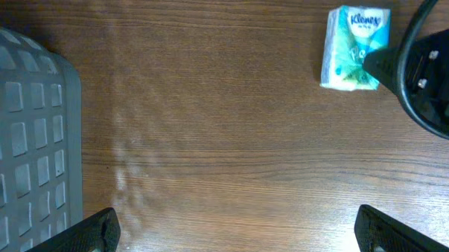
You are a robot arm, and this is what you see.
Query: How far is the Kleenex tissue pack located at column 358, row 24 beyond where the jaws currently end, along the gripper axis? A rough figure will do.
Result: 0.18m
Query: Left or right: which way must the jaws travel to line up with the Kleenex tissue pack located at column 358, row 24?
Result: right
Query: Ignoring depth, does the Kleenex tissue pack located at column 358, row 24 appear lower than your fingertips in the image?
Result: no
